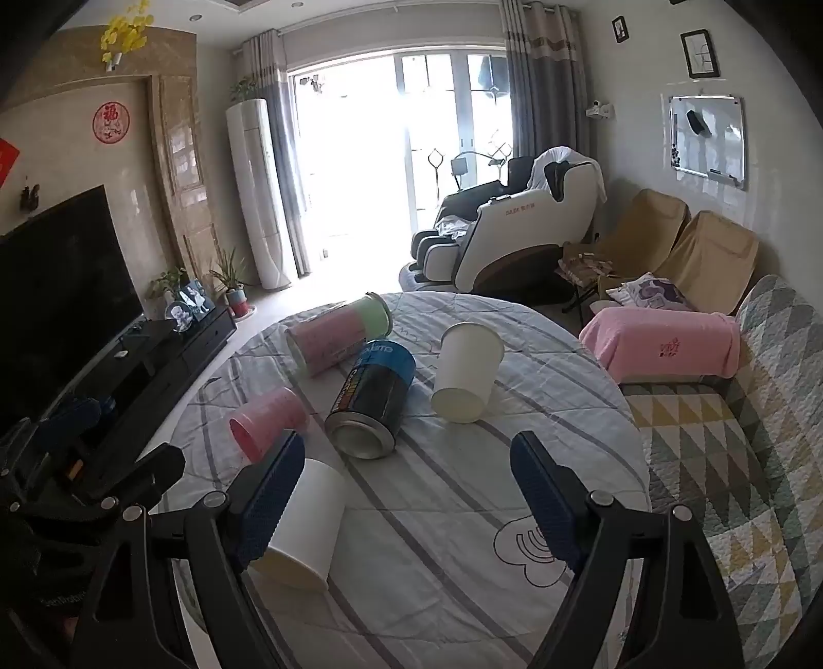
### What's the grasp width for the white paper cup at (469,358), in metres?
0.058 metres

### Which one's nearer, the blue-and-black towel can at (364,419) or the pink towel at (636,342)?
the blue-and-black towel can

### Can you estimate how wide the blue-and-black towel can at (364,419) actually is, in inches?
2.3 inches

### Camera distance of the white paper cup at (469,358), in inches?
12.0 inches

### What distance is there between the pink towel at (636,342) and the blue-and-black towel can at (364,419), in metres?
0.782 metres

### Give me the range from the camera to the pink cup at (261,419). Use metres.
0.257 metres

